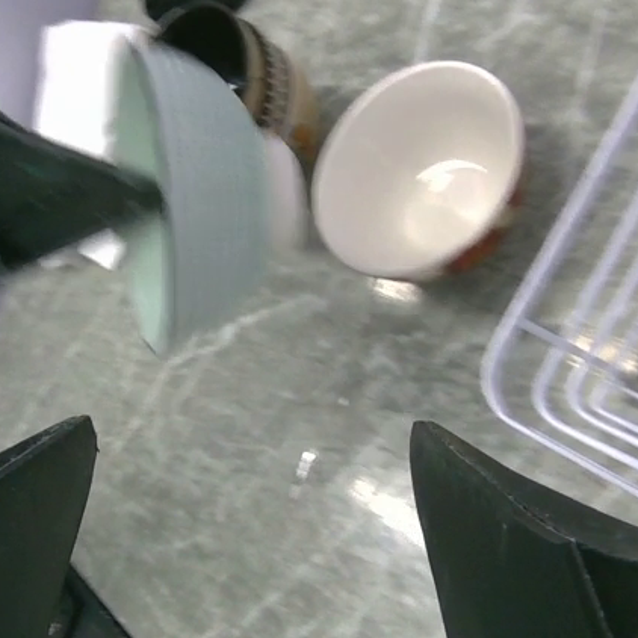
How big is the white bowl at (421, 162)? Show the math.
Actual span ≈ 11.6 cm
Edge pixels: (408, 278), (428, 64)
Span in the image = √((428 − 408)² + (278 − 64)²) = 215 px
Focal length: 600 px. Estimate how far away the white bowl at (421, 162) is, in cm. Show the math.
Distance = focal length × actual span / span in the image = 600 × 11.6 / 215 = 32.4 cm
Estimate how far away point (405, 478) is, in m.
0.351
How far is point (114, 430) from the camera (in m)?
0.543
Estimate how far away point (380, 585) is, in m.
0.351
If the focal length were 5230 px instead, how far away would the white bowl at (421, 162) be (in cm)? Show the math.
Distance = focal length × actual span / span in the image = 5230 × 11.6 / 215 = 282.2 cm
